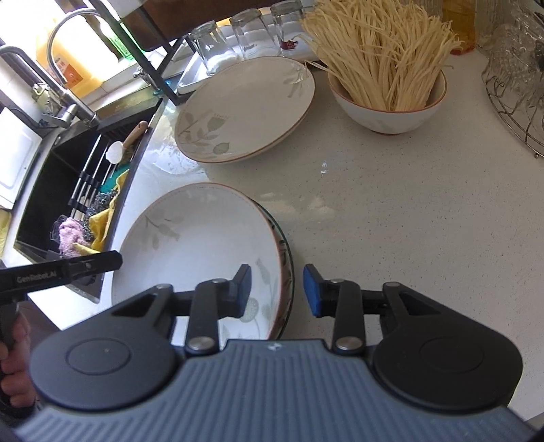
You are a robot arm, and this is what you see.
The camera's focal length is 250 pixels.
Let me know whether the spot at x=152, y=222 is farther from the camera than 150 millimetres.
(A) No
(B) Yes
(B) Yes
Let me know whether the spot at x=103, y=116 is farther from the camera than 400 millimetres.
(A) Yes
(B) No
(A) Yes
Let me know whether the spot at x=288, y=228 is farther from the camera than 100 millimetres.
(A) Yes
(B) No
(A) Yes
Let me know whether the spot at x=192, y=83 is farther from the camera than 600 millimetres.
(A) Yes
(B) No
(B) No
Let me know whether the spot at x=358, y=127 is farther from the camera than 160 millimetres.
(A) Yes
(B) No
(A) Yes
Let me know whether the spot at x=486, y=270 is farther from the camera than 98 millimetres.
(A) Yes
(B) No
(A) Yes
